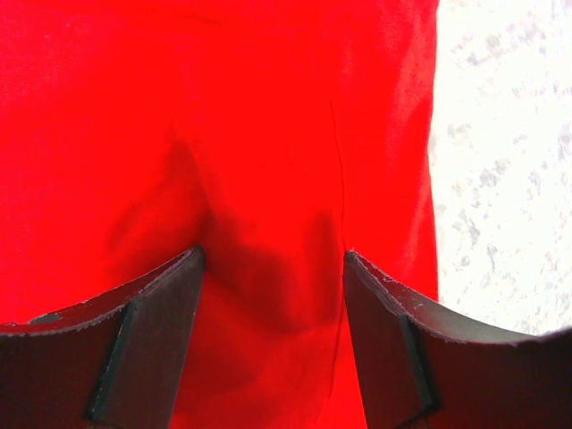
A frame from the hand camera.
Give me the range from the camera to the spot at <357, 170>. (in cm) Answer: Somewhere near 17.6 cm.
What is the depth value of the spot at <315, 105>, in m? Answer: The spot at <315, 105> sits about 0.168 m away.
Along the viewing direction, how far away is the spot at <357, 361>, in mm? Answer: It's 120 mm away.
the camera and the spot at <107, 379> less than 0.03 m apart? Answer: no
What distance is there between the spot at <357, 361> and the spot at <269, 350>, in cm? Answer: Straight line: 4.8 cm.
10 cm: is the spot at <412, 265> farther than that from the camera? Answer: yes
